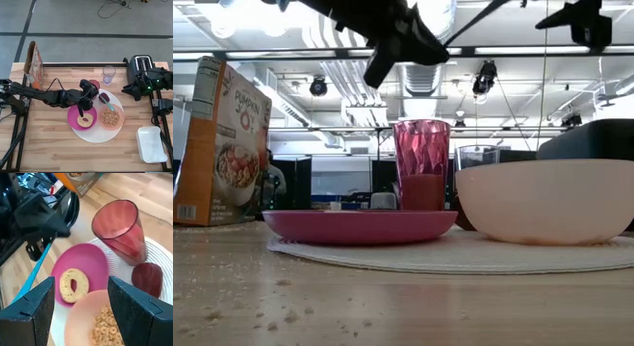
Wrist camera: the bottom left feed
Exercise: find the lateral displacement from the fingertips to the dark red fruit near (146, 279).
It's 14.2 centimetres right.

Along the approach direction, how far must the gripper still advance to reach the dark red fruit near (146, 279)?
Roughly 18.6 centimetres.

